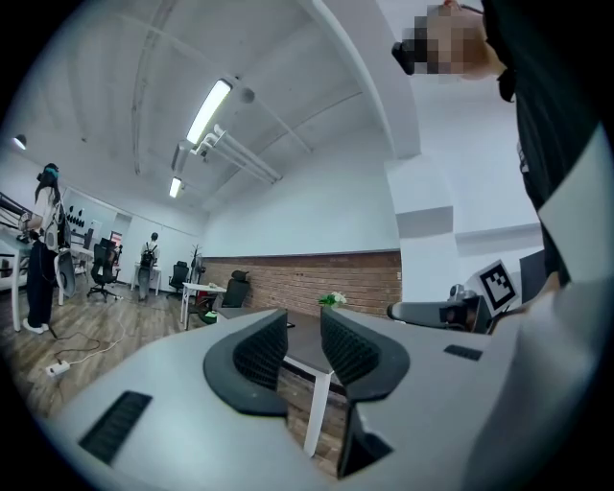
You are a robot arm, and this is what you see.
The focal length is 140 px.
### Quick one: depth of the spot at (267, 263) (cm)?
222.1 cm

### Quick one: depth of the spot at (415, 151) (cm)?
91.3 cm

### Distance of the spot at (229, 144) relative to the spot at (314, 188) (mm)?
1435 mm

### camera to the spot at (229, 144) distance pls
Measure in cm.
176.8 cm

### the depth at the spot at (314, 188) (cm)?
185.8 cm

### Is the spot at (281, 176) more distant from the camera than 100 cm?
yes

